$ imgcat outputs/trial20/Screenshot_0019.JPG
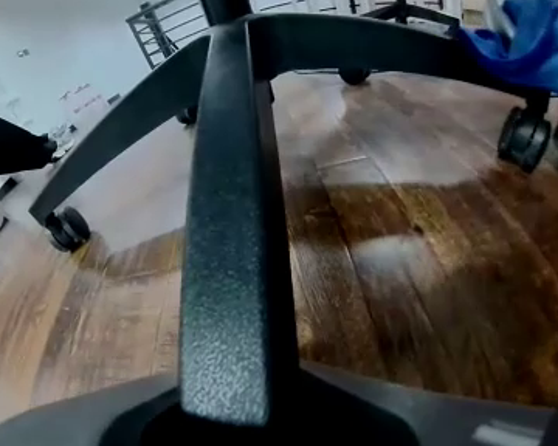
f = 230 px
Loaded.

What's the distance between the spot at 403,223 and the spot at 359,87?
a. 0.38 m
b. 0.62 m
a
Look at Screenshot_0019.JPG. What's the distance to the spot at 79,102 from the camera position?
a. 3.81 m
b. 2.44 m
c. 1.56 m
b
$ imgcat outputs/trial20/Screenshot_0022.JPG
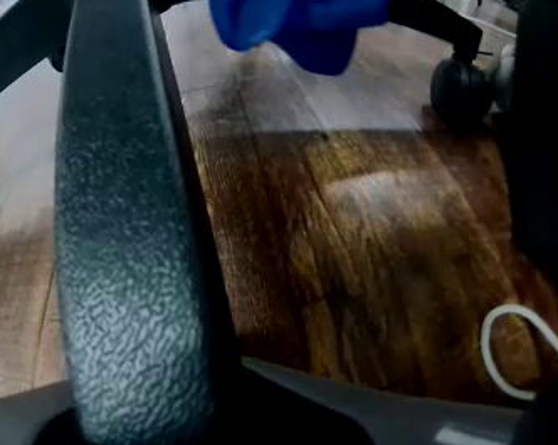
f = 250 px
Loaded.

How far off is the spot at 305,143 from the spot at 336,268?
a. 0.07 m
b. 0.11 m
b
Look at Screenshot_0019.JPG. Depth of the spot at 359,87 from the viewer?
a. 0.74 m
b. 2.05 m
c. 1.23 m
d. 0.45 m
d
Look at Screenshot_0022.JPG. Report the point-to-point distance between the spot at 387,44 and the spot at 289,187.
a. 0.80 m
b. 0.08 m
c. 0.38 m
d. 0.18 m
c
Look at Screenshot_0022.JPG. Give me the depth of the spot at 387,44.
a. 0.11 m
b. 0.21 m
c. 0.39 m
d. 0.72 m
c
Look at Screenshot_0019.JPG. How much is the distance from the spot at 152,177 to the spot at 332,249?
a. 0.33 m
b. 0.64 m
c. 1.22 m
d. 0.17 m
a
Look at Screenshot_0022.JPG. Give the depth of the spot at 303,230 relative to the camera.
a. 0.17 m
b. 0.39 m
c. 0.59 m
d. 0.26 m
a
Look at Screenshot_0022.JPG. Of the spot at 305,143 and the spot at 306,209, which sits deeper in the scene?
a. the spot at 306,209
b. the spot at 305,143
b
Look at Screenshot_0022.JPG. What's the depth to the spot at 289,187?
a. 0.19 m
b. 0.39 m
a
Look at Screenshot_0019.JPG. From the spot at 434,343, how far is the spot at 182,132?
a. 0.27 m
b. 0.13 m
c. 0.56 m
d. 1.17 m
c
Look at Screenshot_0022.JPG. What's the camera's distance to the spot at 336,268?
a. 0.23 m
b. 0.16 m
b
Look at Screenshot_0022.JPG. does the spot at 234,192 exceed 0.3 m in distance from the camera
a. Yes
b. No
b
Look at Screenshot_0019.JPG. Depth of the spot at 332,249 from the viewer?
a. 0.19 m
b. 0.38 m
a
